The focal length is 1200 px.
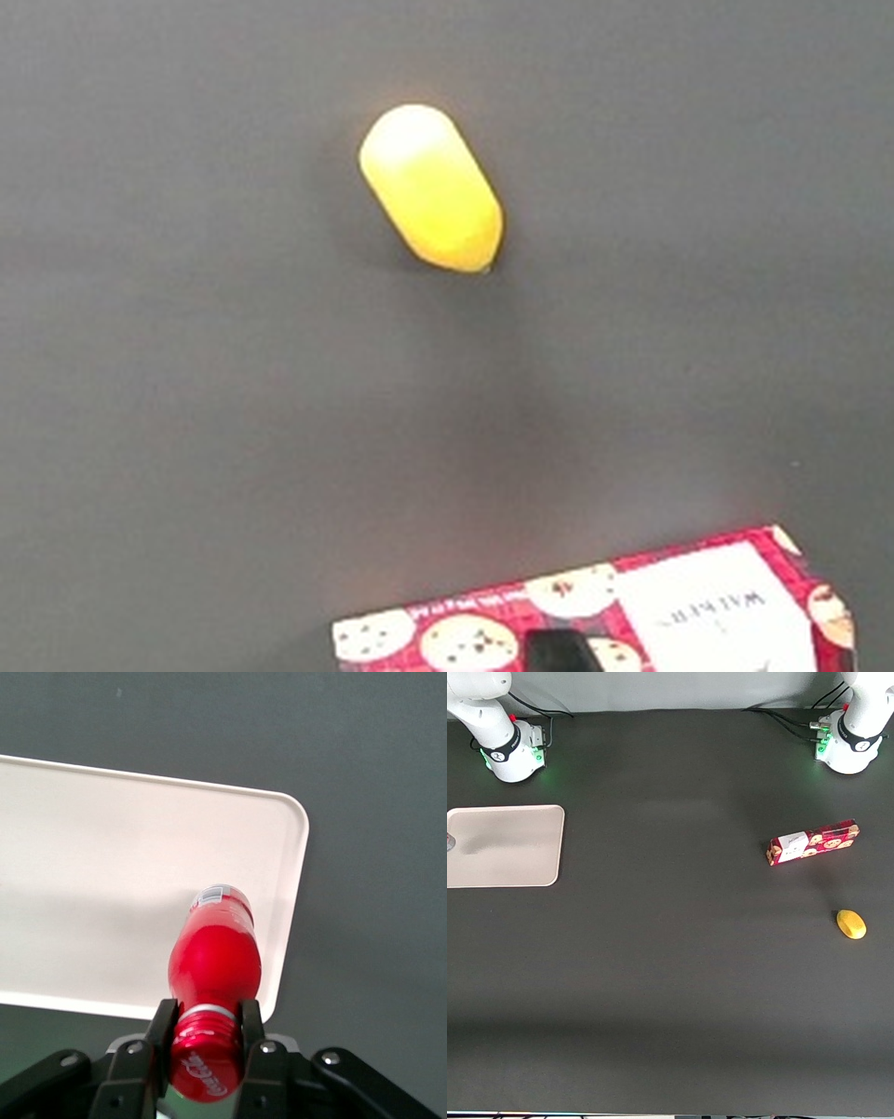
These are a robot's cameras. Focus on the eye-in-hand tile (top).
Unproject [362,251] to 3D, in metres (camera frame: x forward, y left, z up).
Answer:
(0.591, 0.043, 0.042)

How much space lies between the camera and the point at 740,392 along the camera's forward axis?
0.644 m

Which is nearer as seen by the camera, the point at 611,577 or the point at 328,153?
the point at 328,153

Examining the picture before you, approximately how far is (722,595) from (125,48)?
0.389 meters

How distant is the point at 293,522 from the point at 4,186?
226 millimetres

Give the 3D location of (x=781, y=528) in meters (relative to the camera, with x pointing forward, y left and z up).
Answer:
(0.678, -0.173, -0.101)

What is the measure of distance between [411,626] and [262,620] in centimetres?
7.8

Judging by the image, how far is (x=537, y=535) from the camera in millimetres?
645

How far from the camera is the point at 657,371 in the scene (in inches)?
24.90

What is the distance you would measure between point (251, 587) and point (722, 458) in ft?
0.830

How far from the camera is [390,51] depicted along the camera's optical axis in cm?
56.3

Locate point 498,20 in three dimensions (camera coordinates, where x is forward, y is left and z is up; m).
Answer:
(0.567, -0.023, 0.149)

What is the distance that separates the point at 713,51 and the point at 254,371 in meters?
0.271

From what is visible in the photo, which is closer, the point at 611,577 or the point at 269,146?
the point at 269,146

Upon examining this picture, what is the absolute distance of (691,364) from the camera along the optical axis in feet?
2.082

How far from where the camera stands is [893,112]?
2.016ft

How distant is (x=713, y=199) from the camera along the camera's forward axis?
2.004ft

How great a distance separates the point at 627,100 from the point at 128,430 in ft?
0.969

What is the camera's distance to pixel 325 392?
1.991ft

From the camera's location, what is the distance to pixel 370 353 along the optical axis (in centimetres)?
60.5
